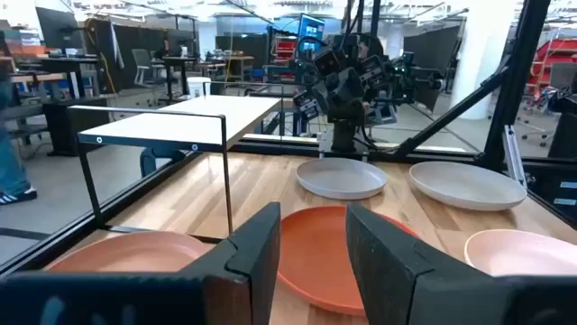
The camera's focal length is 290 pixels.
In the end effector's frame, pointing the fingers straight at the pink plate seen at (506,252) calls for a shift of 285 millimeters right and 192 millimeters down.
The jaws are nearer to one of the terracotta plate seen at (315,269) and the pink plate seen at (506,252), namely the terracotta plate.
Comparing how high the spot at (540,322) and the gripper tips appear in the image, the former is lower.
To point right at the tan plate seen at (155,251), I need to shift 189 millimeters left and 182 millimeters down.
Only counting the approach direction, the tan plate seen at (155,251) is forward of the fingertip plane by 224 millimeters.
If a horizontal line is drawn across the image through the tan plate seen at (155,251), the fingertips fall above it.
